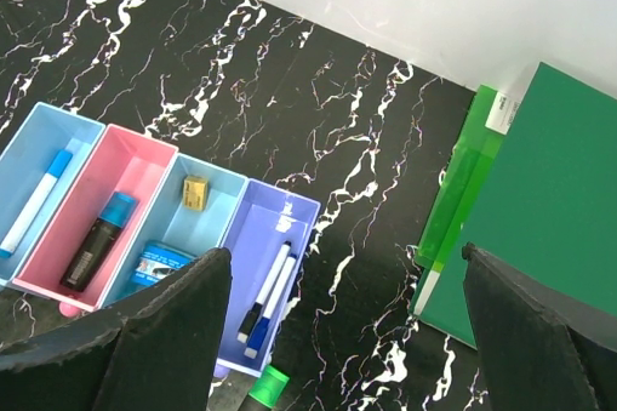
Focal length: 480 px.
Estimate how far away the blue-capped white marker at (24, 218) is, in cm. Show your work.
Real size ≈ 12.3 cm
Edge pixels: (1, 256), (67, 151)
Size in the image = √((67 - 1)² + (256 - 151)²) = 124 px
Distance from the camera = focal length × real size / size in the image = 480 × 12.3 / 124 = 47.6 cm
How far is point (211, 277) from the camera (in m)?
0.13
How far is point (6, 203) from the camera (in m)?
0.46
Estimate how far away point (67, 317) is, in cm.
44.8
